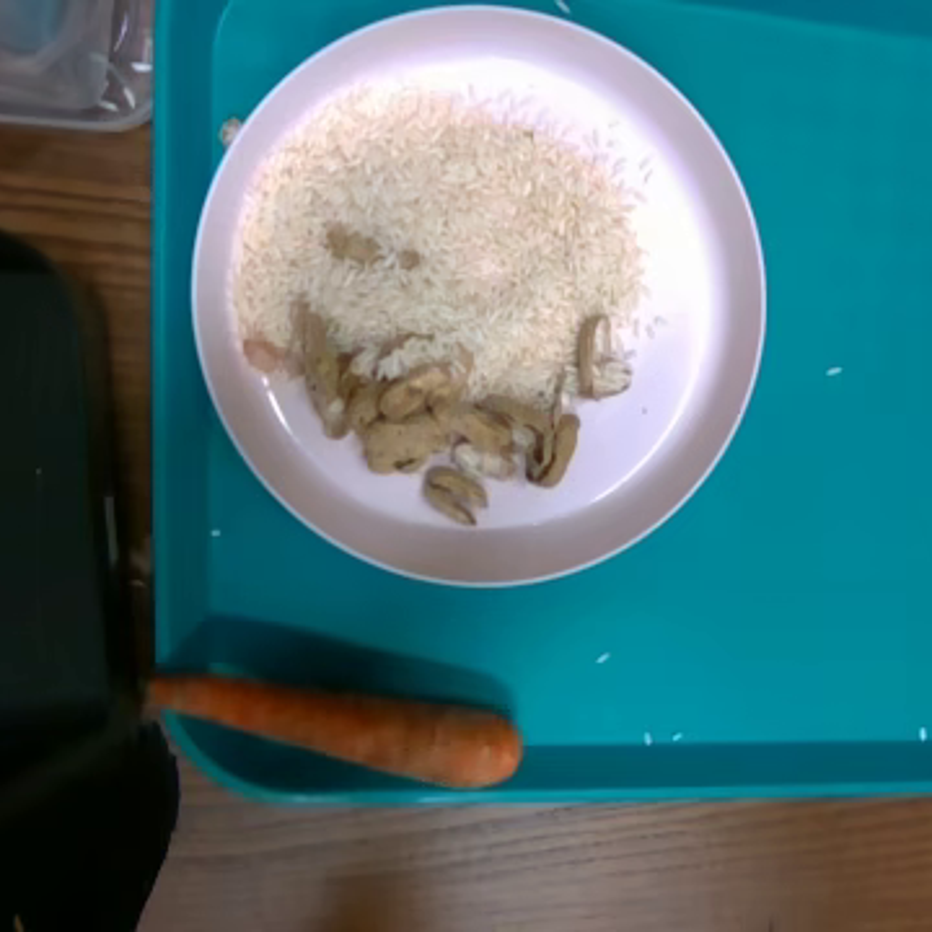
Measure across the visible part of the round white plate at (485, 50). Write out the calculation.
Physical size ≈ 18.5 cm
Opposite edges: (192, 296), (762, 296)
Size in the image = 762 − 192 = 570 px
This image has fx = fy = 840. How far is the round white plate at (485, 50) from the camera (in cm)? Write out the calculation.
Depth = focal length × physical size ÷ size in the image = 840 × 18.5 ÷ 570 = 27.3 cm
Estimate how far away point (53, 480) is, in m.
0.28
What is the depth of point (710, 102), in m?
0.29
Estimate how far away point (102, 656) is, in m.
0.28
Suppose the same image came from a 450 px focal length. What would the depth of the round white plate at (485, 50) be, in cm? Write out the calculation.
Depth = focal length × physical size ÷ size in the image = 450 × 18.5 ÷ 570 = 14.6 cm
